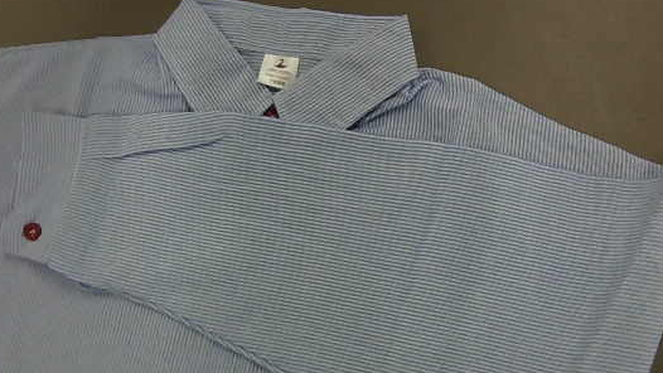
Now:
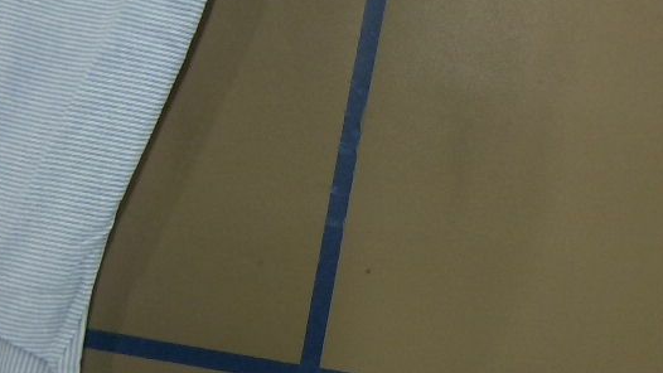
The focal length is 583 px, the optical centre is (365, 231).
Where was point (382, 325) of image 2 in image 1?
out of view
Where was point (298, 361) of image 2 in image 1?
out of view
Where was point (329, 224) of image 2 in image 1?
out of view
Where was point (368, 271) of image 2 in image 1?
out of view
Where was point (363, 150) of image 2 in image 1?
out of view
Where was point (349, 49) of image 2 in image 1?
out of view
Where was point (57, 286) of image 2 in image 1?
out of view
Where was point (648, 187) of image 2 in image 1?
out of view
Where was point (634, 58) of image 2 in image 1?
out of view
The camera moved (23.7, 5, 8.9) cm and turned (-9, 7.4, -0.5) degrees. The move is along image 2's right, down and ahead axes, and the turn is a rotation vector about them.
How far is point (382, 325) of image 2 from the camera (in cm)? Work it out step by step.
Match in image 1: out of view, so can't triangulate
Estimated depth ≈ 29.2 cm
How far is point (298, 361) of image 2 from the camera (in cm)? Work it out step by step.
Match in image 1: out of view, so can't triangulate
Estimated depth ≈ 29.0 cm
